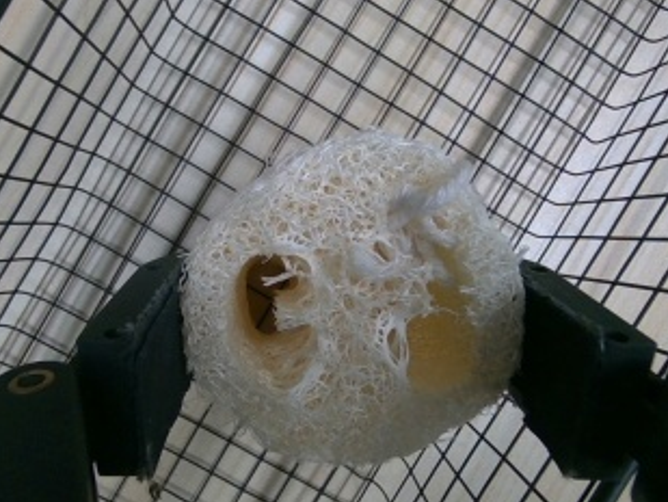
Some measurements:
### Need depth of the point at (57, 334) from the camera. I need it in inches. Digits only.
6.1

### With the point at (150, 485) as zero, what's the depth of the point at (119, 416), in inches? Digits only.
-3.8

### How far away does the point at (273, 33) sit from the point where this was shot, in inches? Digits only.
6.2

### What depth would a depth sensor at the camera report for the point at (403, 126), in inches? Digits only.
6.5

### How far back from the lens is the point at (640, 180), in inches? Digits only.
6.9

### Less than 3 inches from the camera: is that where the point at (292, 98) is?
nope

